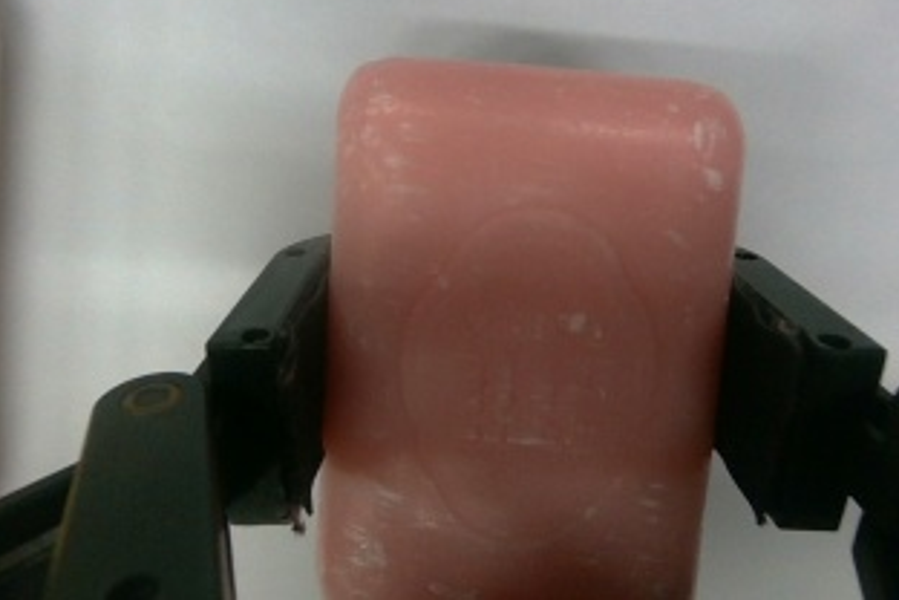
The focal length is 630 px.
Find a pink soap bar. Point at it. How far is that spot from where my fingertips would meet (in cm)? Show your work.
Where the fingertips would meet: at (498, 289), depth ≈ 11.2 cm
Pink soap bar: at (537, 197), depth ≈ 7.4 cm
Ahead = object depth - fingertip depth = 7.4 - 11.2 = -3.8 cm
Right of the fingertips ≈ 0.2 cm
Down from the fingertips ≈ -1.3 cm
Total distance = √(ahead² + right² + down²) = √((-3.8)² + 0.2² + (-1.3)²) = 4.0 cm
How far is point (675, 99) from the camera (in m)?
0.075
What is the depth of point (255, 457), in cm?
7.2
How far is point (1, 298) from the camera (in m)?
0.126
